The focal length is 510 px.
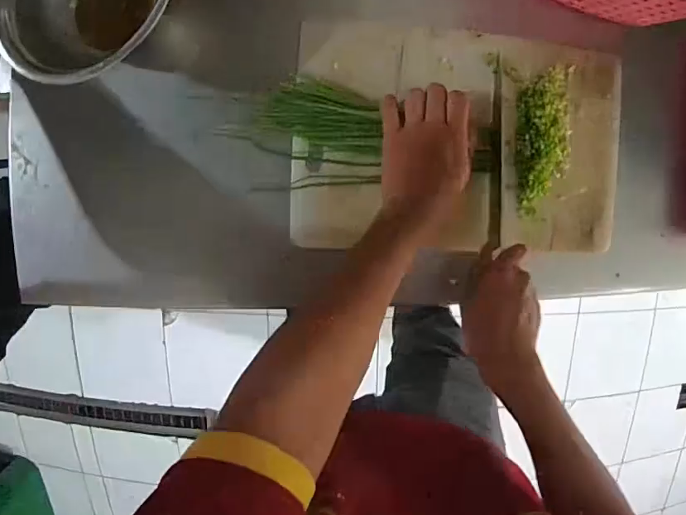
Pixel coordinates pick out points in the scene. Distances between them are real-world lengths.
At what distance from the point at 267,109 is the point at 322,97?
56 millimetres

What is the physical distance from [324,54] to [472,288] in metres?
0.27

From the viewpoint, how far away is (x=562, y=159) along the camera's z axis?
0.50m

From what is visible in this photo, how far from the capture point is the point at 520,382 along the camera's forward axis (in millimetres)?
424

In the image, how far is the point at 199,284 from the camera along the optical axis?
1.643 ft

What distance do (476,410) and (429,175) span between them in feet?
1.05

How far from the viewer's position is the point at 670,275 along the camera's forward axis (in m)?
0.53

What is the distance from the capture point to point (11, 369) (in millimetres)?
1349

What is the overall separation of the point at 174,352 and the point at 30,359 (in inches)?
19.78

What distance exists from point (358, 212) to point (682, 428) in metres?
1.81

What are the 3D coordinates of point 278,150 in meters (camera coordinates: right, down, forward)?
(-0.065, -0.105, 0.495)

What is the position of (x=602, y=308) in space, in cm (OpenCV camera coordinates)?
(78.5, 16.7, 140.7)

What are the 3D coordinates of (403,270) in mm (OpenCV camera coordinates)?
(53, 11, 439)

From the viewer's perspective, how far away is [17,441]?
4.511 ft

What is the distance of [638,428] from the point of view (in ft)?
5.09

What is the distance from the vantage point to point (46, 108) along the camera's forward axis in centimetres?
46.9

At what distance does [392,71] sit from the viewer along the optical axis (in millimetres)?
474
